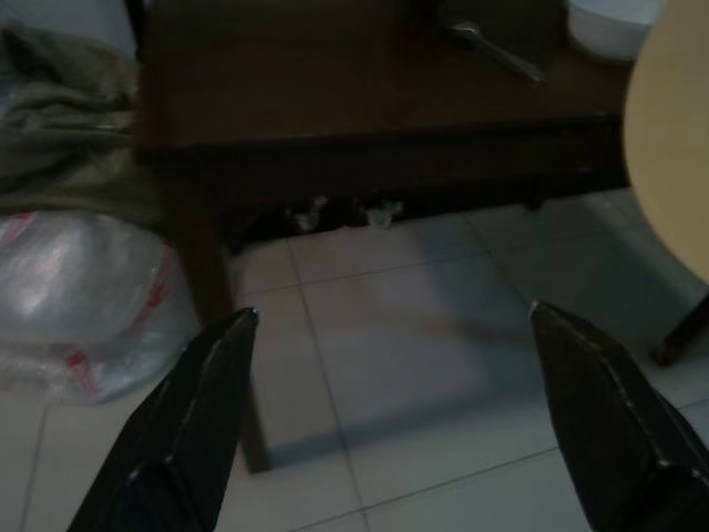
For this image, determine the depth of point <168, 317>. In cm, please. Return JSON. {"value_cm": 92.4}
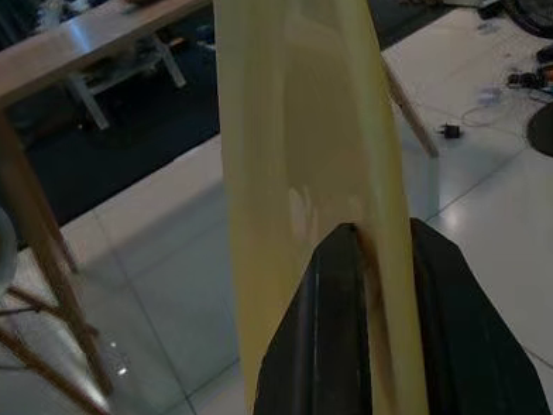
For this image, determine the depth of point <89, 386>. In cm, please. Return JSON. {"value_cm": 139.5}
